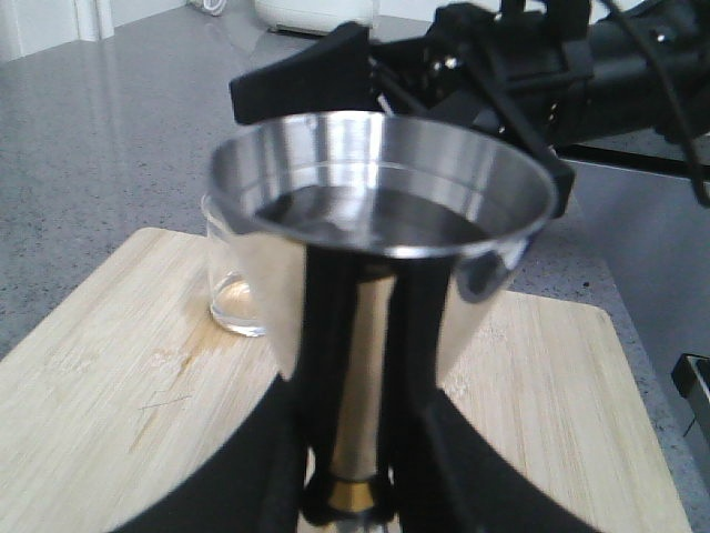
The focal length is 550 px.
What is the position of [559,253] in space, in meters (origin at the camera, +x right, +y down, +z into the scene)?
(0.148, 0.007, 0.399)

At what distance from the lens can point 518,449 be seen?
221 mm

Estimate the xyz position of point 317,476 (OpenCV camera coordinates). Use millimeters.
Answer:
(-7, 41, 98)

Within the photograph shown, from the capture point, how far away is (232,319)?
10.58 inches

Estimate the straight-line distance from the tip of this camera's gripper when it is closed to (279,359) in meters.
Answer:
0.040

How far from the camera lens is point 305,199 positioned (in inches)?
3.78

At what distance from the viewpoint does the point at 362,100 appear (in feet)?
0.880

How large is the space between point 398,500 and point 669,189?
774 millimetres

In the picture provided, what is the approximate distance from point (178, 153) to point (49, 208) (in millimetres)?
125

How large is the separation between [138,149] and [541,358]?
36.9cm

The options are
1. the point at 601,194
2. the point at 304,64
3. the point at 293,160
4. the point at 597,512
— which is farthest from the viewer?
the point at 601,194

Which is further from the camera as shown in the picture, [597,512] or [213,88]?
[213,88]

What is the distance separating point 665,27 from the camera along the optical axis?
0.851 feet

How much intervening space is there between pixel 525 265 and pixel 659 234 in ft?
1.662

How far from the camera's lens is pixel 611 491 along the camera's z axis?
0.684 ft

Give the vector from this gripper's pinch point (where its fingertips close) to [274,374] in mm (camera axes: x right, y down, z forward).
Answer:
(-35, 24, 125)

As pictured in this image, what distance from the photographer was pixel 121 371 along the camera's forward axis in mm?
234

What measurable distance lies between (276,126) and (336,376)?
0.042 meters

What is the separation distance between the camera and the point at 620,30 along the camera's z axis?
0.258 metres

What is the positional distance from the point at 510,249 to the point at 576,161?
749 millimetres

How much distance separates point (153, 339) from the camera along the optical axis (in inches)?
9.93

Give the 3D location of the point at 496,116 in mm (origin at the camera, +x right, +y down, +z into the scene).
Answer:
(53, -48, 205)

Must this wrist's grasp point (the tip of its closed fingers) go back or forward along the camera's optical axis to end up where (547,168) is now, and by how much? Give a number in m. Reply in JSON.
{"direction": "forward", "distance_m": 0.072}

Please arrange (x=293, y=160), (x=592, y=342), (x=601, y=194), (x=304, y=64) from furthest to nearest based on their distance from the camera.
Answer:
(x=601, y=194) → (x=592, y=342) → (x=304, y=64) → (x=293, y=160)

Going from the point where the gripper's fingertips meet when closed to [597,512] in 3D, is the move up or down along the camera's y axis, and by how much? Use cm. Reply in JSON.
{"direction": "down", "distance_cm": 6.4}

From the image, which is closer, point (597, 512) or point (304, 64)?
point (597, 512)

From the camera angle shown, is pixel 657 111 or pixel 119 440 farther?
pixel 657 111
